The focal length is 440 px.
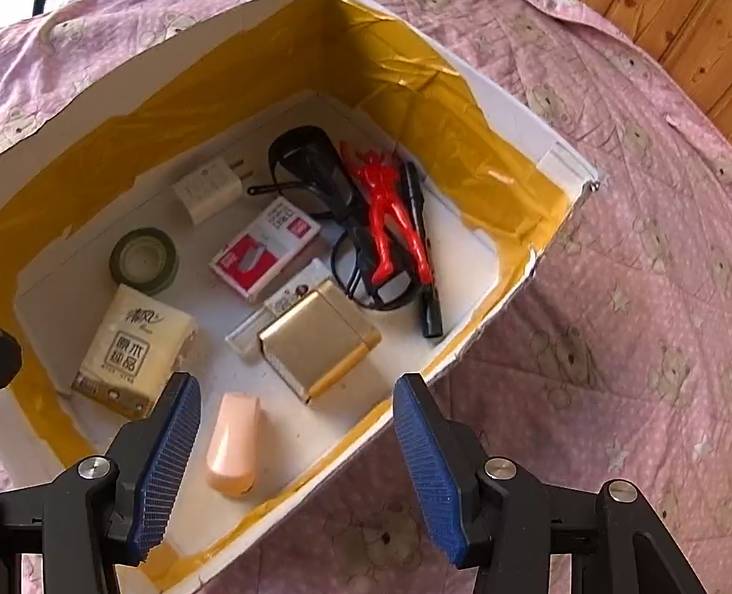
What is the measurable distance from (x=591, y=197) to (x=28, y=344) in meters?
0.48

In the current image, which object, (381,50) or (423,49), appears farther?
(381,50)

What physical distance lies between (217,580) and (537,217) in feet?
0.99

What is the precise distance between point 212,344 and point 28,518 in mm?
215

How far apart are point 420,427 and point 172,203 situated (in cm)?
26.7

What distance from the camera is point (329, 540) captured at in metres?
0.24

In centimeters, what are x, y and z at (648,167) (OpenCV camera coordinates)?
(32.5, -13.5, 40.3)

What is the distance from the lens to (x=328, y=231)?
12.08 inches

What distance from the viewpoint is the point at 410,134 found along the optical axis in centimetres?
31.0

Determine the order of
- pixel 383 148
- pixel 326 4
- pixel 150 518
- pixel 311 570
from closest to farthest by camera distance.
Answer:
pixel 150 518, pixel 311 570, pixel 326 4, pixel 383 148

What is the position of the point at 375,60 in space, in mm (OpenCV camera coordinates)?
(12, -163, 274)

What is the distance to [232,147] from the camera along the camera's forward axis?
0.31 meters

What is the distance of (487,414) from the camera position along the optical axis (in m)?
0.28

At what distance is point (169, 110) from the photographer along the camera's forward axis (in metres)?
0.24

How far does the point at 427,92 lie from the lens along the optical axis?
266 mm

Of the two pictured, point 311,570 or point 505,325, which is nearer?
point 311,570

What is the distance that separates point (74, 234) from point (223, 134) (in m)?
0.14

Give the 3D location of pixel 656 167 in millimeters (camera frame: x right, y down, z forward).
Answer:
(340, -136, 406)

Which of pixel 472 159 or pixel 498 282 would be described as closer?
pixel 472 159

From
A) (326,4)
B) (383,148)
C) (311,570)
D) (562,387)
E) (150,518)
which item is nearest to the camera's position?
(150,518)

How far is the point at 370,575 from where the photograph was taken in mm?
234

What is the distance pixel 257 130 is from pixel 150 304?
16.4 centimetres

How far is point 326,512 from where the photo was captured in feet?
0.80
